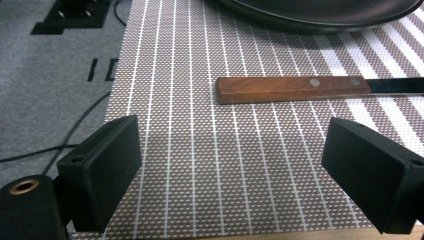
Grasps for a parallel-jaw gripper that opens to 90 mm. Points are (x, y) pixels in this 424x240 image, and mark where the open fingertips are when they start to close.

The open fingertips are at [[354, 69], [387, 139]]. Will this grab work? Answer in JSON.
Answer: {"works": false, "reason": "off_balance"}

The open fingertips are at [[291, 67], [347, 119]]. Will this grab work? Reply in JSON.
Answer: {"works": true}

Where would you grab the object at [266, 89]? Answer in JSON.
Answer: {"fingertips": [[289, 73], [305, 115]]}

